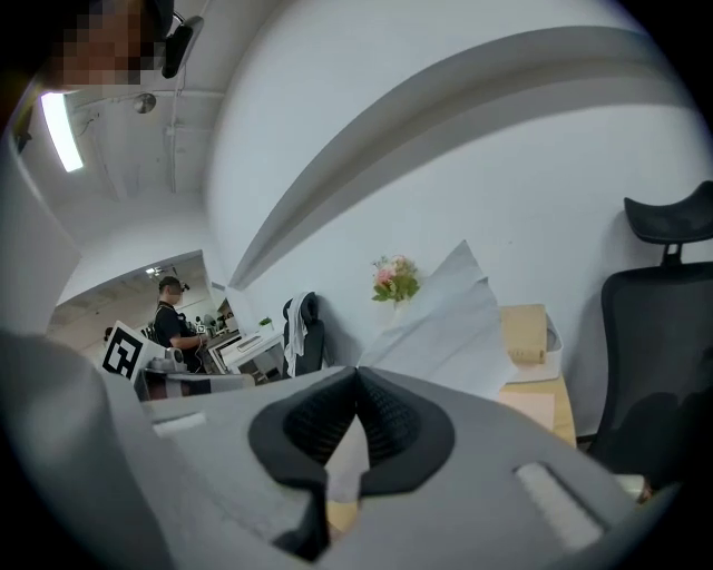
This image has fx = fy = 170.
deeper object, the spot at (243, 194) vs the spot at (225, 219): The spot at (225, 219)
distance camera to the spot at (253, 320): 2.40 m
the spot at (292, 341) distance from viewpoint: 0.93 m
